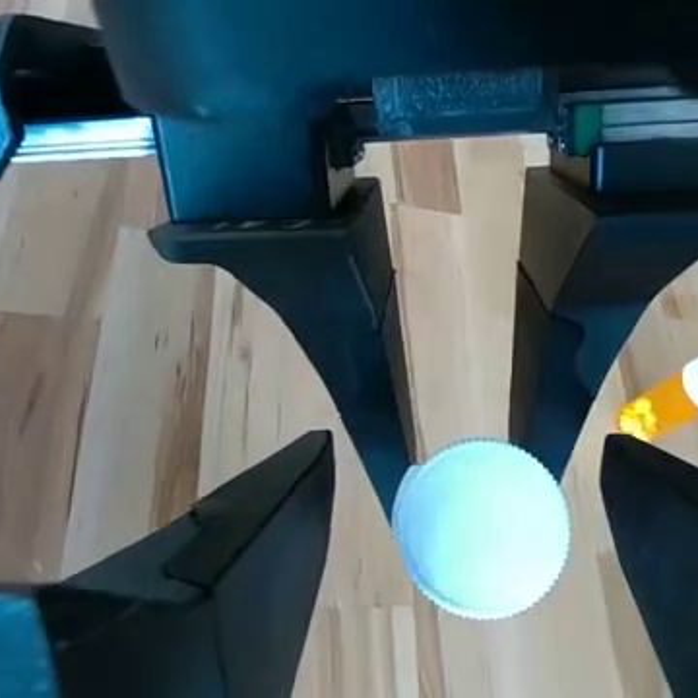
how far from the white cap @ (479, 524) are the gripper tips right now 16 millimetres.
